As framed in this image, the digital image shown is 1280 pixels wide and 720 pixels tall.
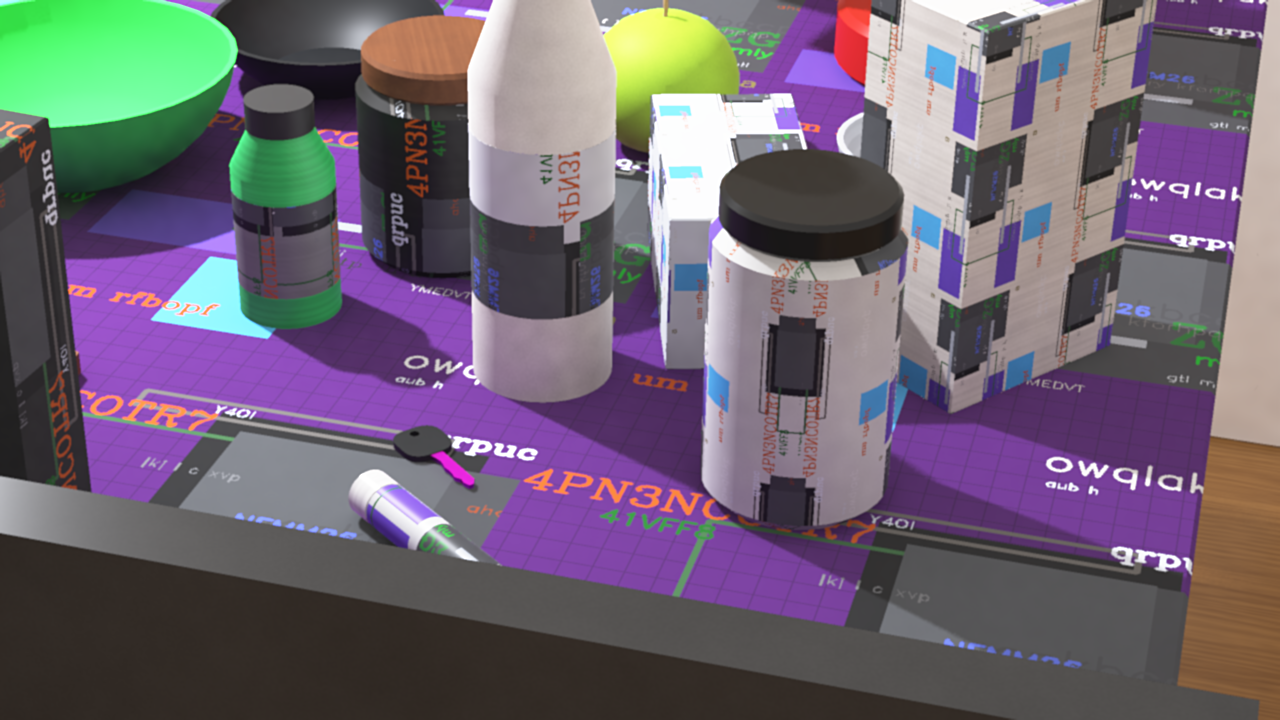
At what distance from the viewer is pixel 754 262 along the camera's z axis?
2.862ft

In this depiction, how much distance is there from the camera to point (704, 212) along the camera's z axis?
1.001 metres

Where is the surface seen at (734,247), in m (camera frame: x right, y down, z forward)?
(0.035, -0.042, 0.880)

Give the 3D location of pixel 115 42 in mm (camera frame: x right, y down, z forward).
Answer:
(-274, -166, 1246)

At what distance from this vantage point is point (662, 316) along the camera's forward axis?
3.434ft

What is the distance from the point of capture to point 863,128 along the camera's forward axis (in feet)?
3.257

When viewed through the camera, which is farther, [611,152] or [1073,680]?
[611,152]

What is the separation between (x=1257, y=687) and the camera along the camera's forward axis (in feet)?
6.808

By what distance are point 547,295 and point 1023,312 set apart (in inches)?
7.94

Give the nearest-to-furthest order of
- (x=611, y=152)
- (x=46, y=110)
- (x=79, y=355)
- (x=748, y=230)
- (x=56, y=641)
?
(x=56, y=641), (x=748, y=230), (x=611, y=152), (x=79, y=355), (x=46, y=110)

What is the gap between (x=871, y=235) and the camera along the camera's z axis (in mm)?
867

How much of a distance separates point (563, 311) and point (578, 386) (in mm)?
38

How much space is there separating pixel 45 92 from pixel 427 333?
1.012 feet

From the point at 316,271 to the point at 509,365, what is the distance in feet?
0.354

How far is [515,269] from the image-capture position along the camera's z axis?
3.205 feet

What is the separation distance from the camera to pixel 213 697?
516mm

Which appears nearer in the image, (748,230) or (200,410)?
(748,230)

